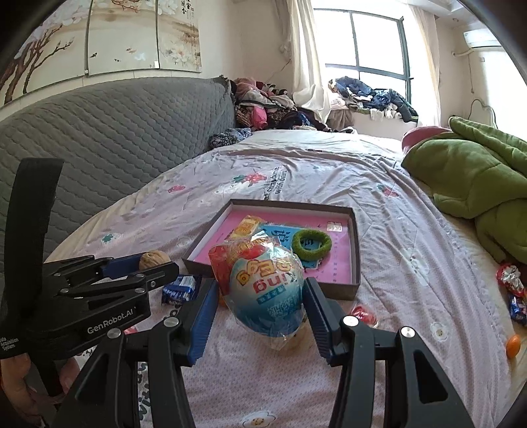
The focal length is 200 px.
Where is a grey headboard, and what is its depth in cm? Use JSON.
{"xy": [118, 134], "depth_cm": 64.5}
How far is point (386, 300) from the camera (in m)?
0.248
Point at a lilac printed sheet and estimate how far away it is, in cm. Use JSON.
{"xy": [421, 281], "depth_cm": 25.5}
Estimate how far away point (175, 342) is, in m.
0.067
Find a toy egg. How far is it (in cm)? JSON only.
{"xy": [264, 298], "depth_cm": 10.1}
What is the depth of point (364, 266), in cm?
31.5
